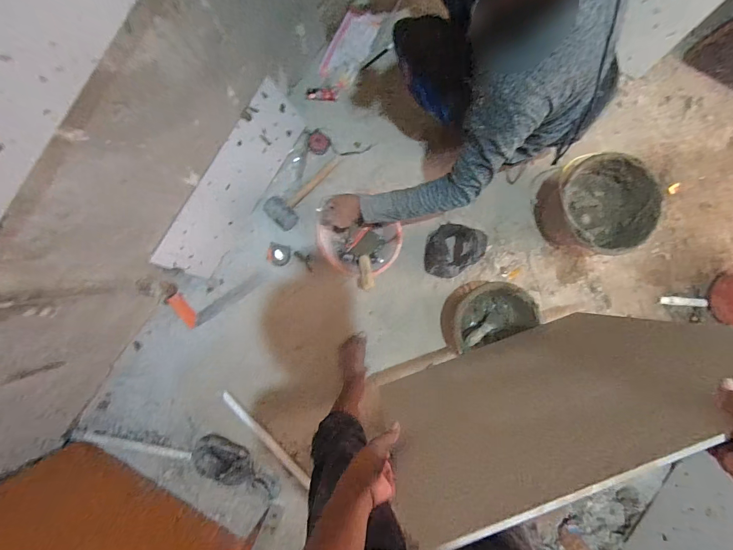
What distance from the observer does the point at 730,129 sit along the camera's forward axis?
1.18m

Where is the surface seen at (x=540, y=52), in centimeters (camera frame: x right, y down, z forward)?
(26.3, -33.8, 50.6)

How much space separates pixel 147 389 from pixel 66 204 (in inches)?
30.19

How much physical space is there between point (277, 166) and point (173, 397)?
0.85 meters

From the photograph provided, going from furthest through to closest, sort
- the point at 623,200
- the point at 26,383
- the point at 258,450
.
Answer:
the point at 258,450
the point at 623,200
the point at 26,383

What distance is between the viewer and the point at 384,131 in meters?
1.13

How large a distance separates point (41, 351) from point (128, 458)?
57.3 centimetres

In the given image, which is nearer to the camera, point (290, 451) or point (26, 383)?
point (26, 383)

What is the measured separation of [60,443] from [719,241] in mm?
2248

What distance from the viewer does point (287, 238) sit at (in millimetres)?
1092

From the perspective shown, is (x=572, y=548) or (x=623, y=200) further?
(x=572, y=548)

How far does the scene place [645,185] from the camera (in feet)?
3.13

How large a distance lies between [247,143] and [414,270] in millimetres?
637

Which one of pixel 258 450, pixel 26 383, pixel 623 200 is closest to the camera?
pixel 26 383

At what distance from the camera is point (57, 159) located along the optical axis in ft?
1.74

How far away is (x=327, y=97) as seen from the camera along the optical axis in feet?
3.64

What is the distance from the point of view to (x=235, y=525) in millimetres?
1097

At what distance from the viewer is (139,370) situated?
1.12m

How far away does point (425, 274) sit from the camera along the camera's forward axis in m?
1.11

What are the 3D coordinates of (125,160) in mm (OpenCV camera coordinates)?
(-483, -230, 670)

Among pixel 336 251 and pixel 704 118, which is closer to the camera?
pixel 336 251

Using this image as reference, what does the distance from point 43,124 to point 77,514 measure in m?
1.16

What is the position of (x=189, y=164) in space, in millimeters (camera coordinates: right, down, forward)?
(-445, -278, 841)
